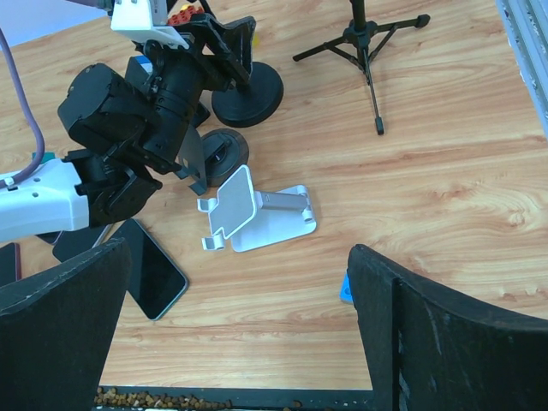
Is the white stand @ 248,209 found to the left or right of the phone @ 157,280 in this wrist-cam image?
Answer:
right
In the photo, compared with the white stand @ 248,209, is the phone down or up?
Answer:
down
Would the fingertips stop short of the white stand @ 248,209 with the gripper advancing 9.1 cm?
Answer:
Yep
